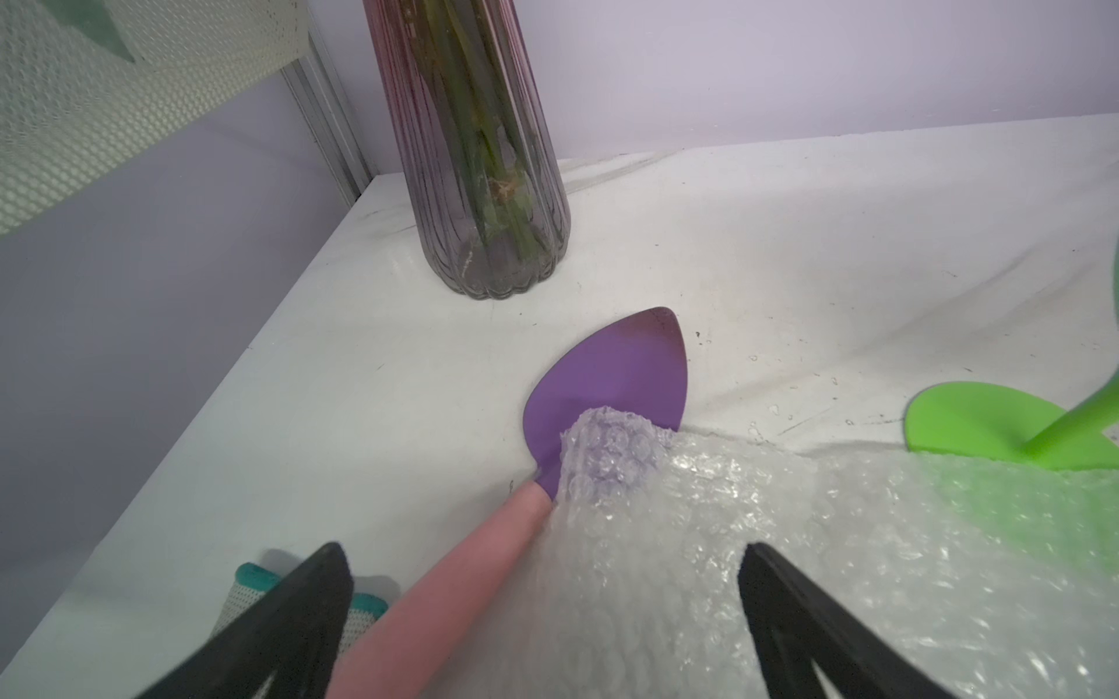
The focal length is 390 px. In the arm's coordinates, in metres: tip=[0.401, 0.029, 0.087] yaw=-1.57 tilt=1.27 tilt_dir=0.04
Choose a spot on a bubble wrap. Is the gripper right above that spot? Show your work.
Bubble wrap: at (988, 593)
Where the gripper would land: (576, 635)
Gap right in the picture ≈ 0.143 m
Gap up in the picture ≈ 0.008 m
Picture right, in the arm's axes = (cos(yaw), sin(yaw)) = (cos(-1.57), sin(-1.57)) = (0.001, -1.000)
Picture up, in the arm's axes = (-sin(yaw), cos(yaw)) = (1.000, 0.001)
Move = gap right · picture right + gap up · picture up = 0.143 · (0.001, -1.000) + 0.008 · (1.000, 0.001) = (0.008, -0.143) m
Target = tip + move = (0.401, 0.029) + (0.008, -0.143) = (0.409, -0.114) m
Length of the move = √(0.008² + (-0.143)²) = 0.143 m
Lined up (within 0.02 m)? 0.143 ≥ 0.02, so no
